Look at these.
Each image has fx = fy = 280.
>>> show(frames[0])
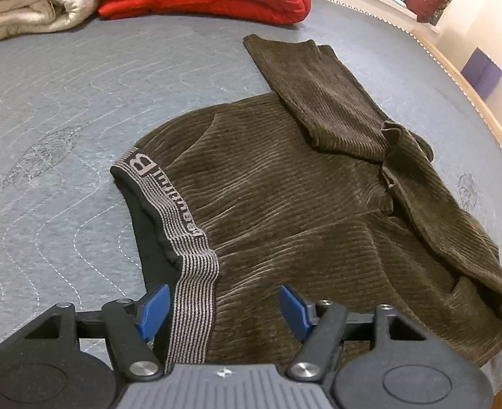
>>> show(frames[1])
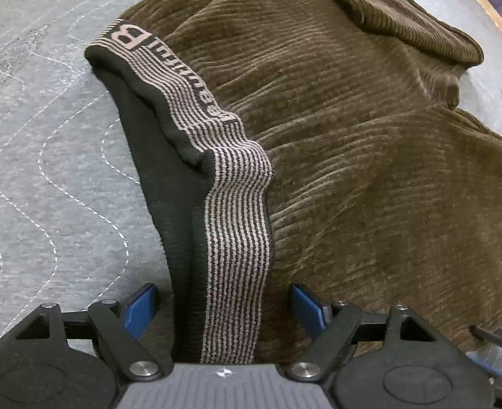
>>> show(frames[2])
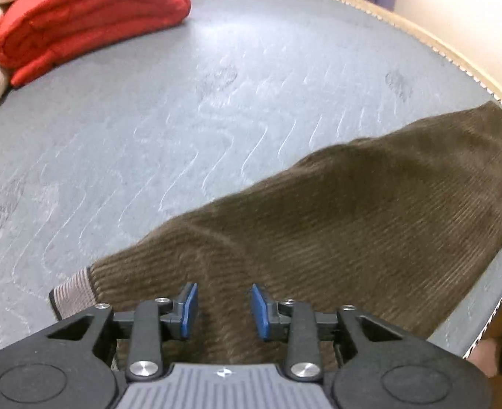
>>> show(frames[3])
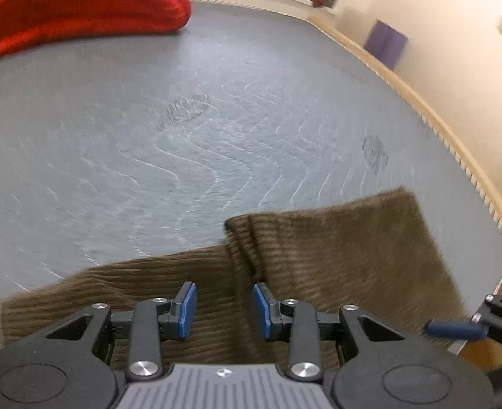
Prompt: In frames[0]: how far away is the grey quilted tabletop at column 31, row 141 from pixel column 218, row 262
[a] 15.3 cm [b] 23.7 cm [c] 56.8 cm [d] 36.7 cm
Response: d

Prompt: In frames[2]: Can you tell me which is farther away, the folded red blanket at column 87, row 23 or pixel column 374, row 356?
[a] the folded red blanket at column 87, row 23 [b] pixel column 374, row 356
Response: a

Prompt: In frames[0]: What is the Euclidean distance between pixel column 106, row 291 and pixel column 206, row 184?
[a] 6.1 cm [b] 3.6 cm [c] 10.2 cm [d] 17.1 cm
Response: d

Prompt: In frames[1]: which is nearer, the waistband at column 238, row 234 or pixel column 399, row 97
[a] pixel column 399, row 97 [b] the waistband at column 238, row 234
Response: b

